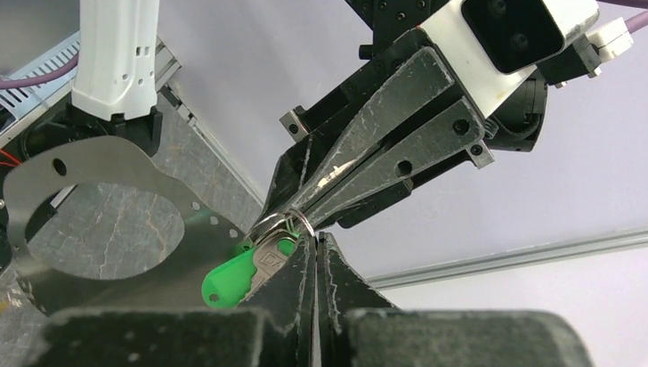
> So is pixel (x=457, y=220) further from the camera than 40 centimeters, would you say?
yep
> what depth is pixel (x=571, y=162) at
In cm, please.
About 72.1 centimeters from the camera.
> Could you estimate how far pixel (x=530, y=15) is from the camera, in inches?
The depth is 6.3 inches.
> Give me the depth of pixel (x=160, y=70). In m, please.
Depth: 0.649 meters.
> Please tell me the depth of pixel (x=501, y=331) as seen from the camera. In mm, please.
Estimated at 32 millimeters.
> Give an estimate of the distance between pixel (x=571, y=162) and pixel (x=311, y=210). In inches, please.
About 28.6 inches.
